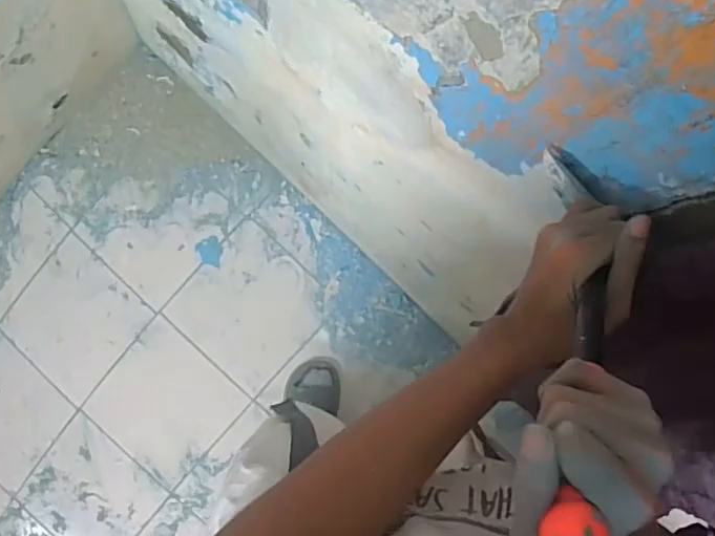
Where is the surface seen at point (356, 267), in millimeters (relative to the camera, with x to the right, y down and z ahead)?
(-2, -2, 1483)

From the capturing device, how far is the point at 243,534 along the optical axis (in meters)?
0.36

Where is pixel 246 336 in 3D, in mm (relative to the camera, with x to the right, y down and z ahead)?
(-252, 150, 1454)

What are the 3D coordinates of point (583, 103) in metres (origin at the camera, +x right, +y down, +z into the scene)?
(0.148, -0.116, 0.411)

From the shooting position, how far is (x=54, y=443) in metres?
1.38

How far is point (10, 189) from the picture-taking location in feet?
4.58

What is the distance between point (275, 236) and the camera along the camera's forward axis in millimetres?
1476

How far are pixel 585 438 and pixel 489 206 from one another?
0.44 meters

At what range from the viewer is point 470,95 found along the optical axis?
53.0cm

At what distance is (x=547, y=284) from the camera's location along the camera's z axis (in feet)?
1.36

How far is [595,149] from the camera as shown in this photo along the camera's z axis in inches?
17.64

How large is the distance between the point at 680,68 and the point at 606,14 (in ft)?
0.17

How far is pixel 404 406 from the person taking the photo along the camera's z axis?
1.269 ft

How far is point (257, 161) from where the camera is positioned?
1480mm
